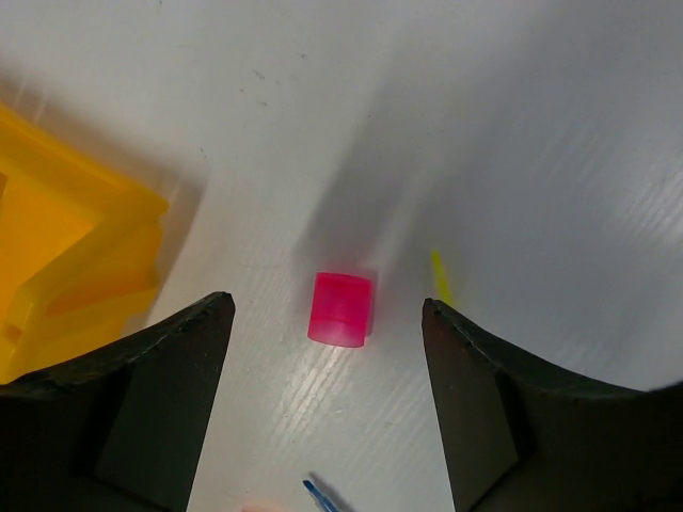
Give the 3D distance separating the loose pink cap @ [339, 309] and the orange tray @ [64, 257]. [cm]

That's roughly 11.1 cm.

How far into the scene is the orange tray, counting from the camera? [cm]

The depth is 15.7 cm.

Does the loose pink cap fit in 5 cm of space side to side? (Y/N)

Y.

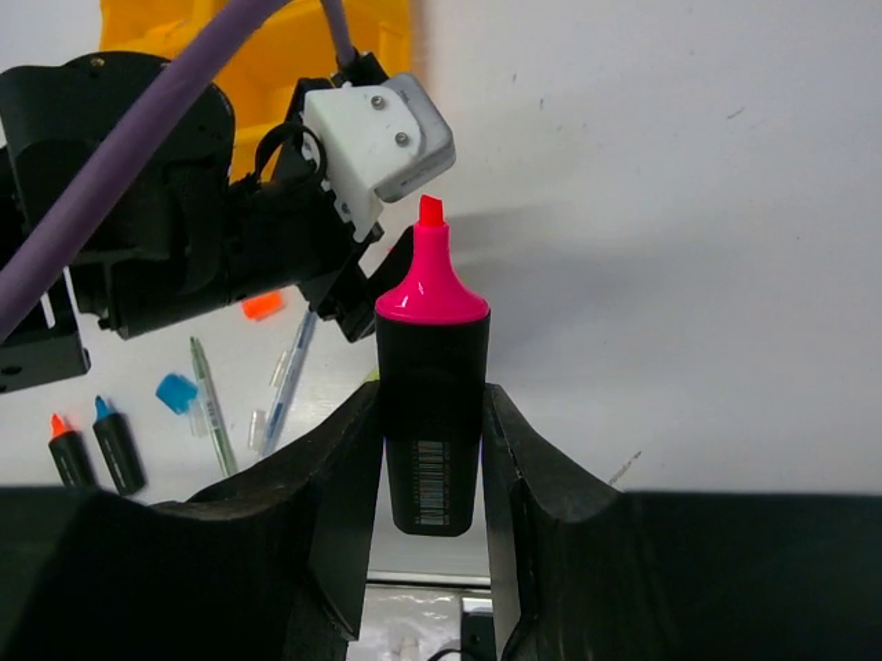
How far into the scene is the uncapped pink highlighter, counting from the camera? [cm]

The depth is 12.8 cm.

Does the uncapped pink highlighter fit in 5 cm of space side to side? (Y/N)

Y.

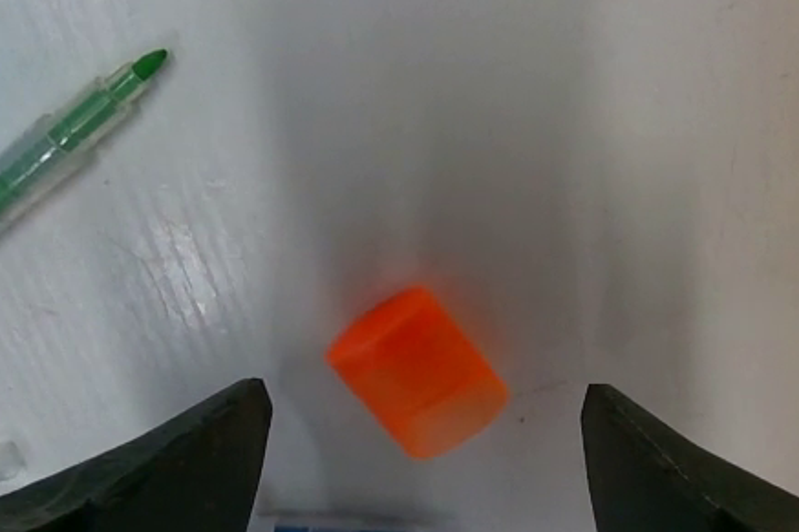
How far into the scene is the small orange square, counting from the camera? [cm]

The depth is 14.7 cm.

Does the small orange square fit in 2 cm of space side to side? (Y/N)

N.

